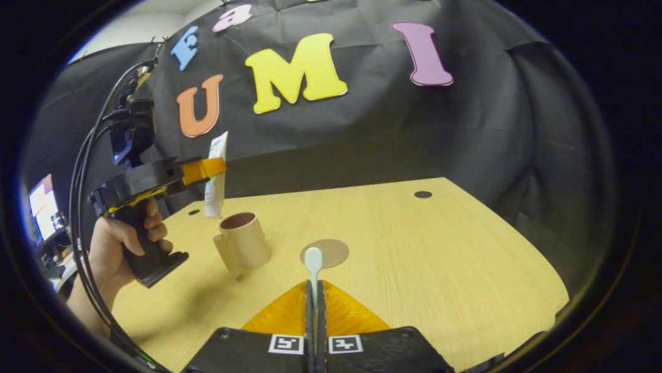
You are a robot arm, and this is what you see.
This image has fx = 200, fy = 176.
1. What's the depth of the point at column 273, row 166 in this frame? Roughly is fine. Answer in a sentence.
In this image, the depth of the point at column 273, row 166 is roughly 28 in.
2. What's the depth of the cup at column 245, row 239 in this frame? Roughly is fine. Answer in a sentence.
In this image, the depth of the cup at column 245, row 239 is roughly 12 in.
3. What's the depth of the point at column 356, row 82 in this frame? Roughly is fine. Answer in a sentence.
In this image, the depth of the point at column 356, row 82 is roughly 22 in.
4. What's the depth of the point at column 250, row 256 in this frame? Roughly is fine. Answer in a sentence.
In this image, the depth of the point at column 250, row 256 is roughly 13 in.
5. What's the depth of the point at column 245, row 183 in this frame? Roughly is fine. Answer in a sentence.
In this image, the depth of the point at column 245, row 183 is roughly 30 in.
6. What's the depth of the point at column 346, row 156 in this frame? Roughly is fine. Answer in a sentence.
In this image, the depth of the point at column 346, row 156 is roughly 26 in.
